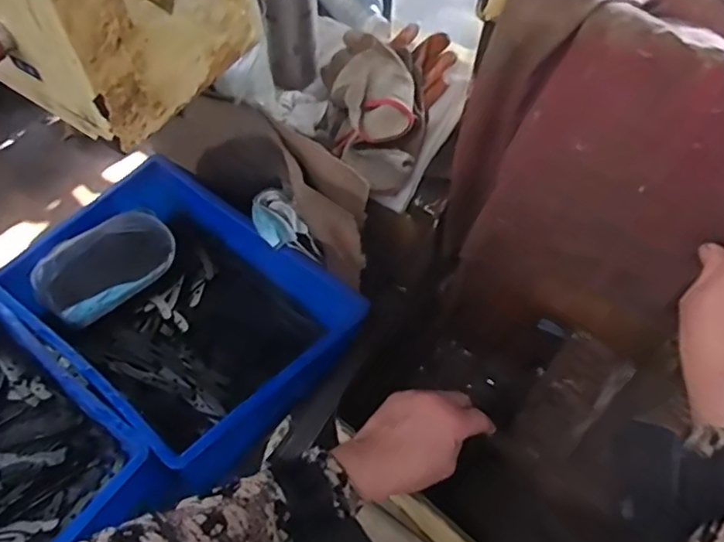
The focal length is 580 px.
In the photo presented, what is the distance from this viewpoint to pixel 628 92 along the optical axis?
48.9cm

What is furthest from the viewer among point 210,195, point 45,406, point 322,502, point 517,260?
point 210,195

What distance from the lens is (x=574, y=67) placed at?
50.1 cm

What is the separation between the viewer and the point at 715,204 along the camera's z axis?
0.482m

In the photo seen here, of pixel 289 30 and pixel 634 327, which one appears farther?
pixel 289 30

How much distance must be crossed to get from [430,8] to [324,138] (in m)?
0.248

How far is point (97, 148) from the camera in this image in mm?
2028

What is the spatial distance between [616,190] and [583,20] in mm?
143

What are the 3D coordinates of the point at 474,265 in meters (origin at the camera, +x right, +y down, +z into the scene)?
(0.114, -0.006, 0.608)

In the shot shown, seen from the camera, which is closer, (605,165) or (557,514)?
(605,165)

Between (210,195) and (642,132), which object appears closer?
(642,132)

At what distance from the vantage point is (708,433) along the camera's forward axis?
0.350m

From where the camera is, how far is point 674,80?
1.559 ft

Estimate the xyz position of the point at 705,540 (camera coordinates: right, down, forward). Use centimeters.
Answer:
(17.4, 13.8, 31.3)

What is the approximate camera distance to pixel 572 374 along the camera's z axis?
2.023ft

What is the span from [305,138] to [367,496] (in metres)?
0.358

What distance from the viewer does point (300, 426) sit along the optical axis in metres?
0.693

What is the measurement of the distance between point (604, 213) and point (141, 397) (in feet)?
1.955

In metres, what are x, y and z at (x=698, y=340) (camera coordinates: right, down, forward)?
(0.217, 0.045, 0.397)

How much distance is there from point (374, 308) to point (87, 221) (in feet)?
1.397

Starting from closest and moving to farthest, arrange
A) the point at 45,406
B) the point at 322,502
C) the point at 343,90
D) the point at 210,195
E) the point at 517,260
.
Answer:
the point at 322,502
the point at 517,260
the point at 343,90
the point at 45,406
the point at 210,195

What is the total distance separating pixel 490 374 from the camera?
31.00 inches

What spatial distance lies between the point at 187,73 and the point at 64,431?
49.3cm
